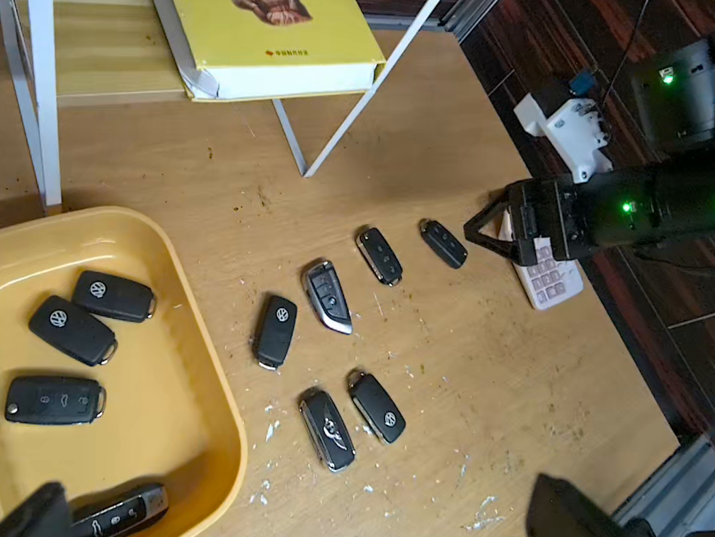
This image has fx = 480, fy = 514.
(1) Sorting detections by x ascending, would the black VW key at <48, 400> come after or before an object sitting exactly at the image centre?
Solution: before
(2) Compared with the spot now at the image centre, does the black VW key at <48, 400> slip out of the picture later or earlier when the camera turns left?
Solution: later
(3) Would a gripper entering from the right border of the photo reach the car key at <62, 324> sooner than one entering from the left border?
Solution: no
